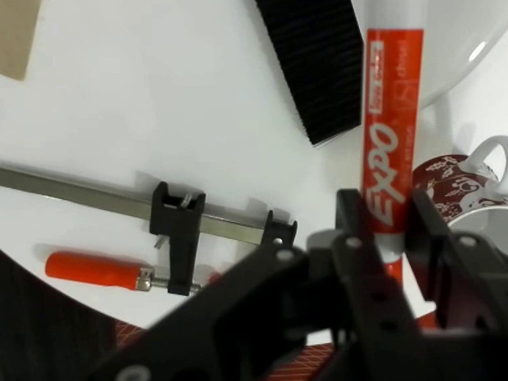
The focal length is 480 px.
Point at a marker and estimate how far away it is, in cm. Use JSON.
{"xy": [392, 101], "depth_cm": 14.4}
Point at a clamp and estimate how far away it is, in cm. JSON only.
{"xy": [177, 226], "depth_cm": 40.7}
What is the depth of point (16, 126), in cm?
38.9
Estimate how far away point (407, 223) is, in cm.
16.1
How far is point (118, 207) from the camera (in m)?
0.409
